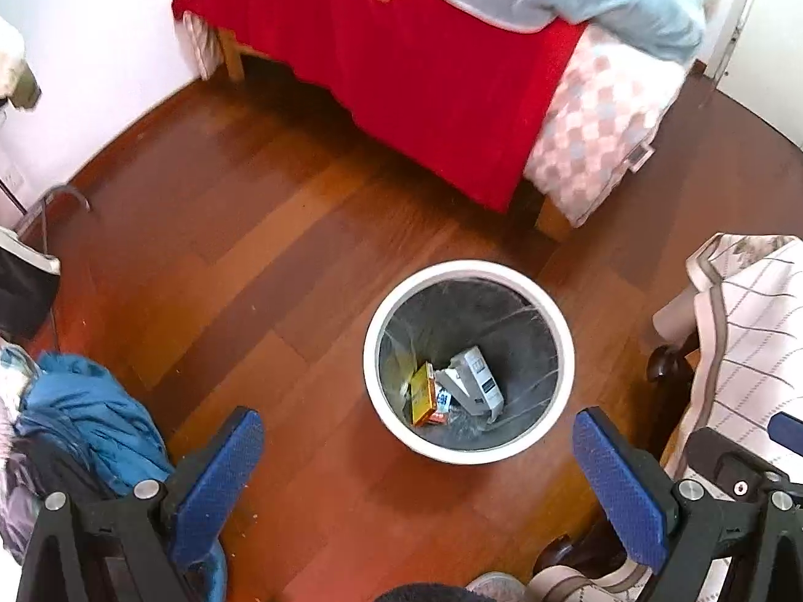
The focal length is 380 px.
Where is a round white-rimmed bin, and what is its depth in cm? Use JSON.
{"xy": [448, 308], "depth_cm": 51.7}
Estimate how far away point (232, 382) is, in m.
0.652
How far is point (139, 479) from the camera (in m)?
0.413
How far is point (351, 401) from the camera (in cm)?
64.5
